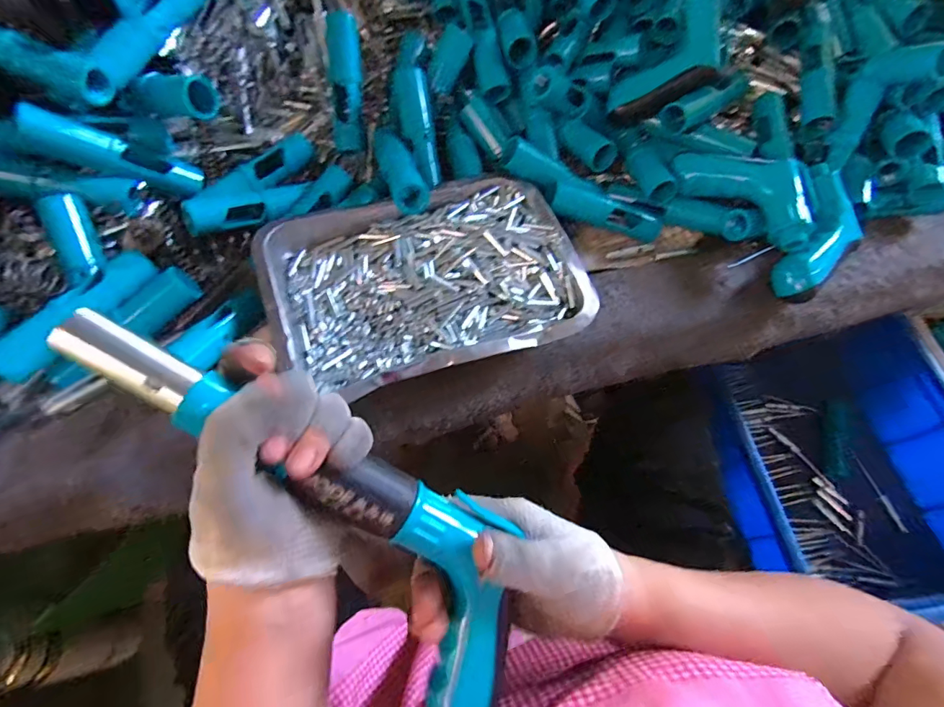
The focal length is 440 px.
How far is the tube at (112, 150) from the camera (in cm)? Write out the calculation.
Edges: (0, 121), (201, 189)
Real size ≈ 17.2 cm
Apparent size = √((201 − 0)² + (189 − 121)²) = 212 px
Depth = focal length × real size / apparent size = 440 × 17.2 / 212 = 35.7 cm
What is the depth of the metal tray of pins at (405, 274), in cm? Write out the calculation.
Edges: (269, 326), (572, 245)
Real size ≈ 26.5 cm
Apparent size = √((572 − 269)² + (326 − 245)²) = 314 px
Depth = focal length × real size / apparent size = 440 × 26.5 / 314 = 37.1 cm
